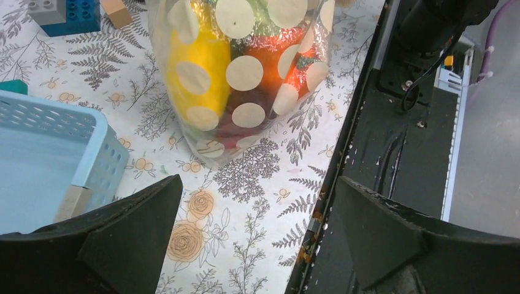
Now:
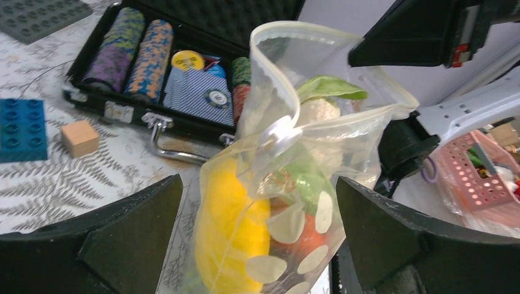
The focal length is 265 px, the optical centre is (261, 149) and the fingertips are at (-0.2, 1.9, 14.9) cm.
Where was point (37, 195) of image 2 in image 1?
[93, 54]
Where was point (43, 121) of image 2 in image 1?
[92, 2]
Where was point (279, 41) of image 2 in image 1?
out of view
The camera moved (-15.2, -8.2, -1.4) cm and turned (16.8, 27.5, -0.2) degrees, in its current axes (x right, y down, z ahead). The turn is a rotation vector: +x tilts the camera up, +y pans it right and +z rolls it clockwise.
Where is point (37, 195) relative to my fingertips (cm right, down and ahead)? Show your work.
Same point in image 1: (93, 54)
Lens distortion: small
Corrected for the turn = (93, 54) rotated by (-16.8, -27.5, 0.2) degrees = (-159, 104)
Shift in x = -159 - 37 = -196 px
Pixels from centre = -159 - 261 = -420 px
Depth = (focal length * move right - pixels from centre * move ahead) / shift = (265 * (-15.2) - (-420) * (-1.4)) / (-196) = (-4028 - 588) / (-196) = -4616 / (-196) = 23.6 cm
Right of the camera: about -20.3 cm
Down from the camera: about 4.2 cm
Offset = (right, down, depth) - fingertips = (-20.3, 4.2, 23.6) - (-0.2, 1.9, 14.9) = (-20.1, 2.3, 8.7) cm
Between the fingers? no
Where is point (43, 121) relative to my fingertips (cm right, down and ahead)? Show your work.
Same point in image 1: (92, 2)
Lens distortion: small
Corrected for the turn = (92, 2) rotated by (-16.8, -27.5, 0.2) degrees = (-133, 37)
Shift in x = -133 - 43 = -176 px
Pixels from centre = -133 - 261 = -394 px
Depth = (focal length * move right - pixels from centre * move ahead) / shift = (265 * (-15.2) - (-394) * (-1.4)) / (-176) = (-4028 - 551.6) / (-176) = -4579.6 / (-176) = 26.0 cm
Right of the camera: about -21.7 cm
Down from the camera: about -2.8 cm
Offset = (right, down, depth) - fingertips = (-21.7, -2.8, 26.0) - (-0.2, 1.9, 14.9) = (-21.5, -4.7, 11.1) cm
Between the fingers? no
